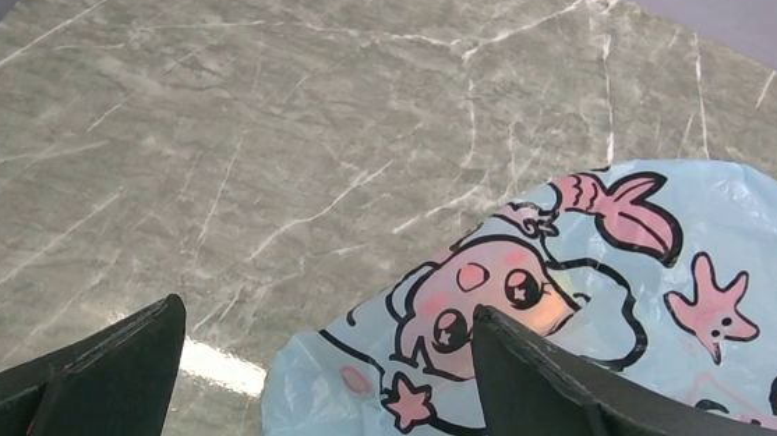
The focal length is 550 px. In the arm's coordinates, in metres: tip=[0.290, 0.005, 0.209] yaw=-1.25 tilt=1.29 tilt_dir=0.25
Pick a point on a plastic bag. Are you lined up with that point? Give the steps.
Plastic bag: at (652, 268)
Going straight down, the gripper lands at: (264, 398)
Gap right in the image ≈ 0.193 m
Gap up in the image ≈ 0.065 m
Image right, in the arm's axes = (cos(yaw), sin(yaw)) = (cos(-1.25), sin(-1.25)) = (0.315, -0.949)
Image up, in the arm's axes = (-sin(yaw), cos(yaw)) = (0.949, 0.315)
Move = gap right × image right + gap up × image up = 0.193 × (0.315, -0.949) + 0.065 × (0.949, 0.315) = (0.122, -0.163) m
Target = tip + move = (0.290, 0.005) + (0.122, -0.163) = (0.412, -0.158) m
Length of the move = √(0.122² + (-0.163)²) = 0.204 m
Lined up (within 0.02 m)? 0.204 ≥ 0.02, so no
